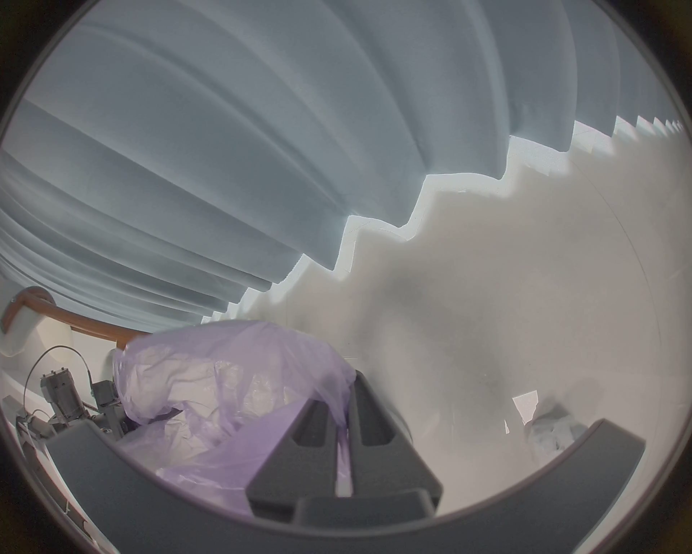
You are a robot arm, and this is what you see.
estimated 3D distance, pixel (302, 188) to pixel (233, 162): 0.128 m
farther of pixel (375, 367) and pixel (213, 295): pixel (213, 295)
depth of pixel (337, 198): 0.365 m
further back: pixel (233, 162) or pixel (501, 208): pixel (501, 208)
pixel (302, 188) compared to pixel (411, 121), nearer: pixel (411, 121)
measured distance pixel (411, 121) to pixel (501, 208): 0.214 m
range pixel (375, 367) to pixel (337, 198): 0.338 m
